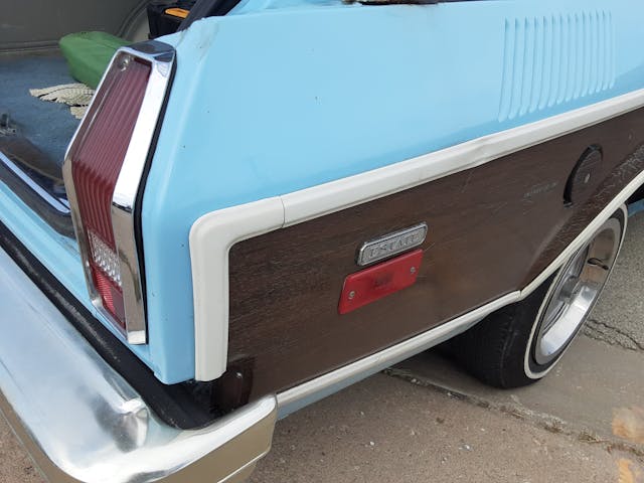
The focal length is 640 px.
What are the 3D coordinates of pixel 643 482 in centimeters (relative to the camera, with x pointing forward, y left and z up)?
(218, -110, -83)

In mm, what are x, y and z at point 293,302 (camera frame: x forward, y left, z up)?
(1235, 56, -118)

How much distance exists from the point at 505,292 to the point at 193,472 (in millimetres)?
1032

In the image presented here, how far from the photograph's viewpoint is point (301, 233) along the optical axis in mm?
1157

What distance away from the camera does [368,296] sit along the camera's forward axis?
1.36 metres

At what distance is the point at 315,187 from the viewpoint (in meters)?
1.13

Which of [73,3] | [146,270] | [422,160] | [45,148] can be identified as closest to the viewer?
[146,270]

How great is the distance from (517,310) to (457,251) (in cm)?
67

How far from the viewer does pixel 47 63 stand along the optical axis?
11.6 ft

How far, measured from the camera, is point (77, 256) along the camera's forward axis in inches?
58.1

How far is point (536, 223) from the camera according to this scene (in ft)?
5.60

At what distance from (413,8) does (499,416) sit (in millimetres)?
1659

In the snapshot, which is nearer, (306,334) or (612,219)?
(306,334)

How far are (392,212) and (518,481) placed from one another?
132 centimetres

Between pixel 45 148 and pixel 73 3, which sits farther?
pixel 73 3

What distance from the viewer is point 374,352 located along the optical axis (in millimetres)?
1509

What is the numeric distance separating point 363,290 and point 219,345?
341 mm

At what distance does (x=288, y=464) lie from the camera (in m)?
2.14

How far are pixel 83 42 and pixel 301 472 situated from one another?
7.25 ft

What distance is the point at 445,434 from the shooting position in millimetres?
2303

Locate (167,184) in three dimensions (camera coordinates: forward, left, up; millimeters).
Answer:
(1001, 243, 90)

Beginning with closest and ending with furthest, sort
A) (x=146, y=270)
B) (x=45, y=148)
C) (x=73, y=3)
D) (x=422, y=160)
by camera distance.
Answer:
1. (x=146, y=270)
2. (x=422, y=160)
3. (x=45, y=148)
4. (x=73, y=3)

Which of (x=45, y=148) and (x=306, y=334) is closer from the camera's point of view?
(x=306, y=334)
